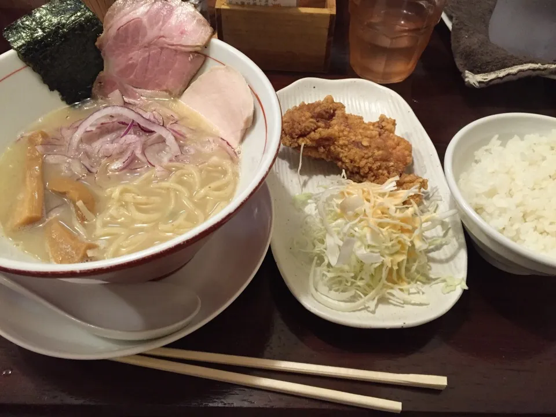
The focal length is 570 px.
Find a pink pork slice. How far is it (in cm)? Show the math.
Position in the image: (222, 102)
Edge pixels: (203, 73), (244, 134)
Apparent span = √((244 − 203)² + (134 − 73)²) = 73 px
Actual span ≈ 4.7 cm
Depth = focal length × actual span / apparent span = 570 × 4.7 / 73 = 36.7 cm
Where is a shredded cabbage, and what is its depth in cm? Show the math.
Position in the image: (370, 244)
Edge pixels: (302, 228), (464, 281)
Apparent span = √((464 − 302)² + (281 − 228)²) = 170 px
Actual span ≈ 11.3 cm
Depth = focal length × actual span / apparent span = 570 × 11.3 / 170 = 37.9 cm
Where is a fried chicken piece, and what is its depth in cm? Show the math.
Position in the image: (349, 142)
Edge pixels: (284, 115), (425, 180)
Apparent span = √((425 − 284)² + (180 − 115)²) = 155 px
Actual span ≈ 11.6 cm
Depth = focal length × actual span / apparent span = 570 × 11.6 / 155 = 42.7 cm
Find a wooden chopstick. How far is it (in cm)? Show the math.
Position in the image: (306, 368)
Edge pixels: (146, 352), (445, 384)
Apparent span = √((445 − 146)² + (384 − 352)²) = 301 px
Actual span ≈ 16.9 cm
Depth = focal length × actual span / apparent span = 570 × 16.9 / 301 = 32.0 cm
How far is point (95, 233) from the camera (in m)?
0.334
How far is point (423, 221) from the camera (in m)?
0.385
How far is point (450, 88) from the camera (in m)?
0.511
